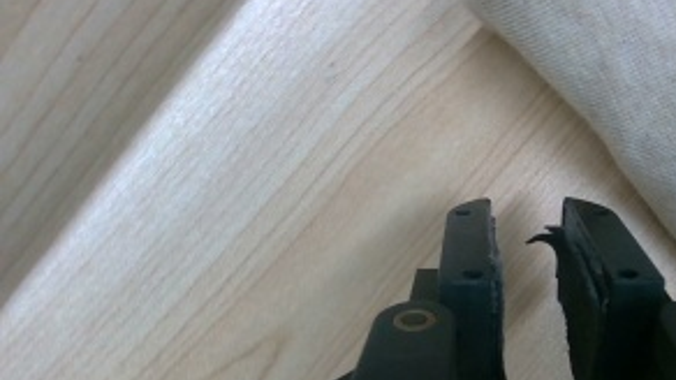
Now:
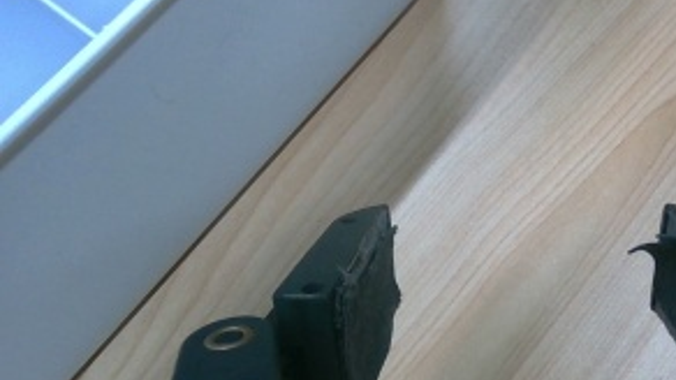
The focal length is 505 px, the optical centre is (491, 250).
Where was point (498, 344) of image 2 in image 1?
[369, 260]
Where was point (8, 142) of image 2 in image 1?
out of view
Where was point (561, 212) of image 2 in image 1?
[469, 69]
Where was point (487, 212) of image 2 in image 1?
[355, 62]
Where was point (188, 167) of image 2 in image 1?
out of view
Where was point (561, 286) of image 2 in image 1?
[461, 181]
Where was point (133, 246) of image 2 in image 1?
out of view
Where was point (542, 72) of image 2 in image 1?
out of view
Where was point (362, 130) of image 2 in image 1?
out of view
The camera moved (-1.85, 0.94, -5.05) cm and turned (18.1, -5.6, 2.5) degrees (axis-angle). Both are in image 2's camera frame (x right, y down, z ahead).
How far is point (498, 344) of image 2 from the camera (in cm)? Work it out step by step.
Same point in image 1: (369, 260)
Lens distortion: small
Without the rotation = (369, 260) rotated by (-18.1, 5.6, -2.5) degrees = (419, 429)
Disparity in y = 429 - 344 = 85 px
Pixels from centre = 429 - 250 = 179 px
Depth = (focal length × move down - pixels from centre × move ahead) / disparity = (505 × 0.94 - 179 × (-5.05)) / 85 = (474.7 - (-903.95)) / 85 = 1378.65 / 85 = 16.2 cm
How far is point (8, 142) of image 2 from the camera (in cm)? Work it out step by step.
Same point in image 1: out of view, so can't triangulate
Depth ≈ 9.1 cm
